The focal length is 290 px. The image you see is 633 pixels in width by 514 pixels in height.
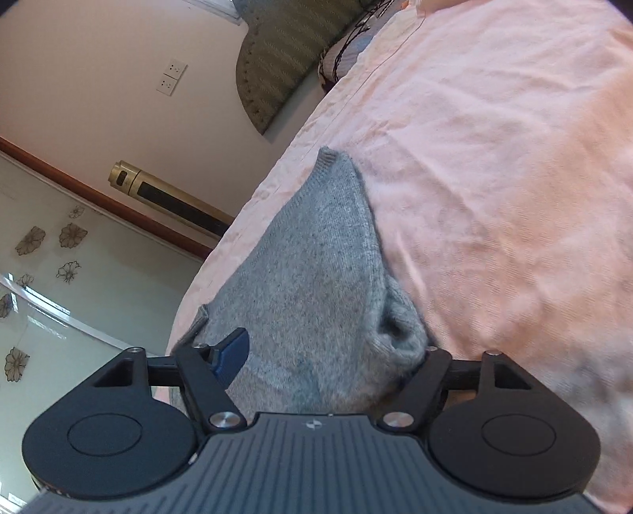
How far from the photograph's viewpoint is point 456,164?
149mm

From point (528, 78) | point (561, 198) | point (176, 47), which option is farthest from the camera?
point (176, 47)

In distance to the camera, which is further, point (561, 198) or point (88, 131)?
point (88, 131)

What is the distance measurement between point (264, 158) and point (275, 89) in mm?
342

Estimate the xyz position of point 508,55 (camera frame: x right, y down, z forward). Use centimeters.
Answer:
(14.1, -15.1, 13.4)

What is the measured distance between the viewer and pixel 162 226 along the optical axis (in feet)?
4.907

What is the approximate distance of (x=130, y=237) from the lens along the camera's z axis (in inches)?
53.72

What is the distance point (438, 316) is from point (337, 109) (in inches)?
15.25

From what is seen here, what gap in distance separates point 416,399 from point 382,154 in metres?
0.211

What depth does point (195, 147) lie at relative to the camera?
1.242 meters

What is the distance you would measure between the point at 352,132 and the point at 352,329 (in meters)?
0.248

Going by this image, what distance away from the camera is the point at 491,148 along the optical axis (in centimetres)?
12.9

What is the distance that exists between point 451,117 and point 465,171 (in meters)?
0.059

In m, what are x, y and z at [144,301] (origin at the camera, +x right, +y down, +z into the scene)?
(-0.753, 0.164, 1.161)

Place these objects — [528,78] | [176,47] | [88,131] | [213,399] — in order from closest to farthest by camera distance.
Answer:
[213,399] → [528,78] → [176,47] → [88,131]

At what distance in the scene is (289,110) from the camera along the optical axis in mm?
1195

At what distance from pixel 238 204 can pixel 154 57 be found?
0.884 metres

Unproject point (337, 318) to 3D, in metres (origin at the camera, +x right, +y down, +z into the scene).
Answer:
(0.013, 0.027, 0.148)

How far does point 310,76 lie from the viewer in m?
1.101

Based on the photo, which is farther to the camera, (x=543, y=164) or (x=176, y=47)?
(x=176, y=47)

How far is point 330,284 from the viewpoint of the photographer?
0.554 ft

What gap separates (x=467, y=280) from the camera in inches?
4.60
